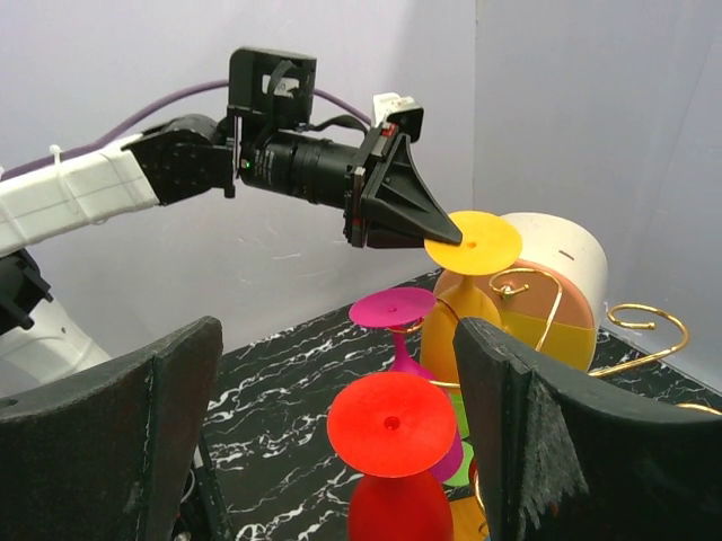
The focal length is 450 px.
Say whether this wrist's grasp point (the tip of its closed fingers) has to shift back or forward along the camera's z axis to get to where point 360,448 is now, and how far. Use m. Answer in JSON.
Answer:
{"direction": "forward", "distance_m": 0.096}

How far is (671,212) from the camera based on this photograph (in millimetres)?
680

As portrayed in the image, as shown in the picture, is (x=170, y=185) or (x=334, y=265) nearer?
(x=170, y=185)

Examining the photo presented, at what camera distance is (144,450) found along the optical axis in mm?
95

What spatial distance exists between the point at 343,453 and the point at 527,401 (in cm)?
17.8

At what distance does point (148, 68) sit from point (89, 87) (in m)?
0.085

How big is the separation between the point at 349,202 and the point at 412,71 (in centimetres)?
60.3

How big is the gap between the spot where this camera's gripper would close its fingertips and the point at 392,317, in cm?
22.2

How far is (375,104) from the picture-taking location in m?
0.416

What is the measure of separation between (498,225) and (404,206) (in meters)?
0.077

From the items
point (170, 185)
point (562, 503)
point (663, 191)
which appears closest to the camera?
point (562, 503)

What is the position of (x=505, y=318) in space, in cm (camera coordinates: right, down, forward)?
(19.8, 6.0, 61.0)

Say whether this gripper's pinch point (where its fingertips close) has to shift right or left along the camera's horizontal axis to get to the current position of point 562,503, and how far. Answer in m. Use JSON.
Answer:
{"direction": "right", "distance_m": 0.041}

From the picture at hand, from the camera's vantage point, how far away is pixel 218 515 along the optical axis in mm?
577

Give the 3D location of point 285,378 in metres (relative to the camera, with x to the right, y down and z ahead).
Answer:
(-0.135, 0.184, 0.791)

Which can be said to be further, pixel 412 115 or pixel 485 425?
pixel 412 115

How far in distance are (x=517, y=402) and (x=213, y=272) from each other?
31.44 inches

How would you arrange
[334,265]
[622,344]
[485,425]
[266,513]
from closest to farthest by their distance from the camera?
1. [485,425]
2. [266,513]
3. [622,344]
4. [334,265]

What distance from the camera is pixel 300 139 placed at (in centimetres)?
38.4

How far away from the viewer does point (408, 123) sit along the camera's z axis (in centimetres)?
43.0

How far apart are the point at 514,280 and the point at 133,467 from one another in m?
0.549

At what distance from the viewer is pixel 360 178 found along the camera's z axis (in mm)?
339

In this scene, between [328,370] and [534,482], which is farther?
[328,370]

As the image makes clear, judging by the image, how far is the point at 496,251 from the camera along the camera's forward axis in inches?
13.30

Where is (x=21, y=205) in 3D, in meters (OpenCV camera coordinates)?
(-0.276, -0.056, 0.357)

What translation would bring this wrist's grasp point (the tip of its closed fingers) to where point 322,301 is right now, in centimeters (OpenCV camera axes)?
(-7.8, 4.1, 81.4)

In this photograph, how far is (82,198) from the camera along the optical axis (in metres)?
0.366
